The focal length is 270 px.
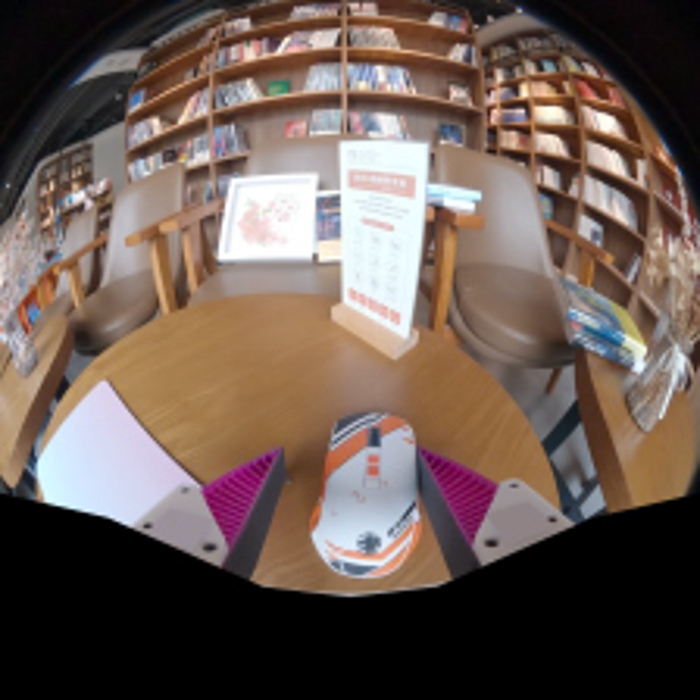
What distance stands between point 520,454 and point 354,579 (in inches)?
6.70

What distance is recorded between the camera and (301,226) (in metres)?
0.725

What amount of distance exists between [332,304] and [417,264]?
16.3 centimetres

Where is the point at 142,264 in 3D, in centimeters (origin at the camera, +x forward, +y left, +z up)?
(79.1, 81.0, 33.0)

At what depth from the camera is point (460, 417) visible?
228mm

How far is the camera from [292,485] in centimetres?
18.0

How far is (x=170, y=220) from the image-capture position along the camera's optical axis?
20.63 inches

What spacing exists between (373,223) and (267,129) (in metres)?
1.887

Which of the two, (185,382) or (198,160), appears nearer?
(185,382)

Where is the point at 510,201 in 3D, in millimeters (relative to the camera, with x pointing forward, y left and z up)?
(719, -556, 509)

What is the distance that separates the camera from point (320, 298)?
1.240ft

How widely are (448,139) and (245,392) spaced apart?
1.856 m

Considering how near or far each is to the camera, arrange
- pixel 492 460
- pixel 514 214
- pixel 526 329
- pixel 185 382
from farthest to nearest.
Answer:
pixel 514 214 → pixel 526 329 → pixel 185 382 → pixel 492 460

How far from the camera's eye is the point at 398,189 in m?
0.201

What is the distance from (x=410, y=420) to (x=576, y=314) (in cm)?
32.1

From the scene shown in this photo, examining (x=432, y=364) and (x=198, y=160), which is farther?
(x=198, y=160)

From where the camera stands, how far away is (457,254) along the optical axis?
2.551ft

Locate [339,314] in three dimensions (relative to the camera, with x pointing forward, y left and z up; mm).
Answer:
(327, 13, 42)

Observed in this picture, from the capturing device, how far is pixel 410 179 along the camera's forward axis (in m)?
0.188

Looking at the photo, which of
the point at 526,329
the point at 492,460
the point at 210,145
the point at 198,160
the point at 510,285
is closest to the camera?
the point at 492,460

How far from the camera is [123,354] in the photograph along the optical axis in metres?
0.282

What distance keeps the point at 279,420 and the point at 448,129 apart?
6.209 ft
